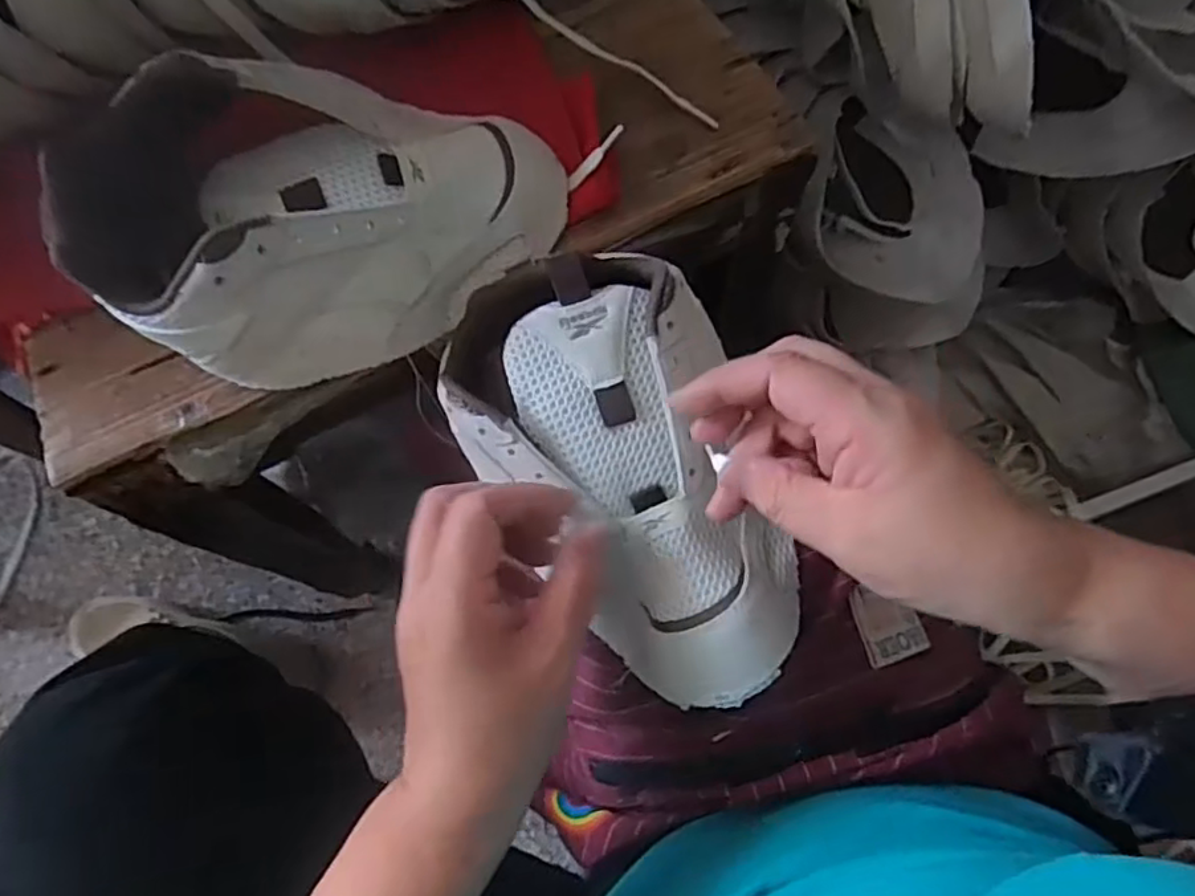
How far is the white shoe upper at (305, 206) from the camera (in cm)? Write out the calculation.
Opposite edges: (42, 146), (508, 269)
Real size ~ 22.6 cm
Size in the image = sqrt((508 - 42)**2 + (269 - 146)**2) = 482 px
Focal length ~ 760 px
Distance = focal length * real size / size in the image = 760 * 22.6 / 482 = 35.6 cm
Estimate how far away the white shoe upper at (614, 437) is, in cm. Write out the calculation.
Opposite edges: (525, 268), (743, 703)
Real size ~ 22.5 cm
Size in the image = sqrt((743 - 525)**2 + (703 - 268)**2) = 487 px
Distance = focal length * real size / size in the image = 760 * 22.5 / 487 = 35.1 cm
